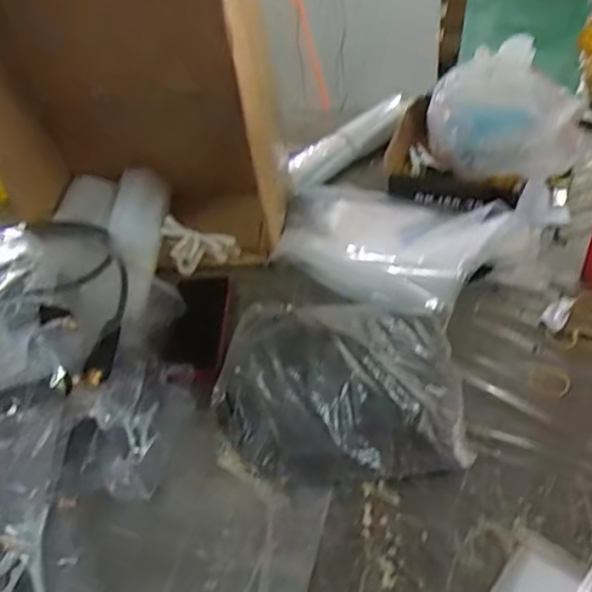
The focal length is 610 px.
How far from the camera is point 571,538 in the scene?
0.557 metres

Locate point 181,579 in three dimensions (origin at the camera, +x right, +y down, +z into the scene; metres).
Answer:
(-0.106, 0.264, 0.570)

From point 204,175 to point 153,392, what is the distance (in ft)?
1.574

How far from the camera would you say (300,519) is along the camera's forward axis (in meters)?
0.594

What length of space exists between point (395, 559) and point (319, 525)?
77 mm

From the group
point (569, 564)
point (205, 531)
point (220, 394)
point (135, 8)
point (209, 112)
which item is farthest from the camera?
point (209, 112)

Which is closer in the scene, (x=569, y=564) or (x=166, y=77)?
(x=569, y=564)

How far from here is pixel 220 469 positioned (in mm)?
625

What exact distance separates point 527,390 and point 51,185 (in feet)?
2.453

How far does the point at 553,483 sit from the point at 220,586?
33.3 centimetres

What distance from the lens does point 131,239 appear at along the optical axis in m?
0.862

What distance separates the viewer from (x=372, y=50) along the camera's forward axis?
156.3cm

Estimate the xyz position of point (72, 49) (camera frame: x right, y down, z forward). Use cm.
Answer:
(-30.5, -33.6, 83.6)

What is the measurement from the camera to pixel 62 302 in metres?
0.750

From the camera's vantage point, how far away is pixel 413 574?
55.1 centimetres

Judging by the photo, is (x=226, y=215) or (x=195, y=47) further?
(x=226, y=215)

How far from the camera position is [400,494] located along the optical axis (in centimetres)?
60.6

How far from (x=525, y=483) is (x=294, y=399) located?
0.792 feet

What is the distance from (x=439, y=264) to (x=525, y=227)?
4.42 inches

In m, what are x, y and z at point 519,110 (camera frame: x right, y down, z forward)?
(0.304, -0.252, 0.833)

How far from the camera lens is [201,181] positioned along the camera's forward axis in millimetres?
1038

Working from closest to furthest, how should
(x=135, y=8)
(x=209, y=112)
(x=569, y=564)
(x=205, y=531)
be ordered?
1. (x=569, y=564)
2. (x=205, y=531)
3. (x=135, y=8)
4. (x=209, y=112)

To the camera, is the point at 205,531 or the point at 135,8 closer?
the point at 205,531
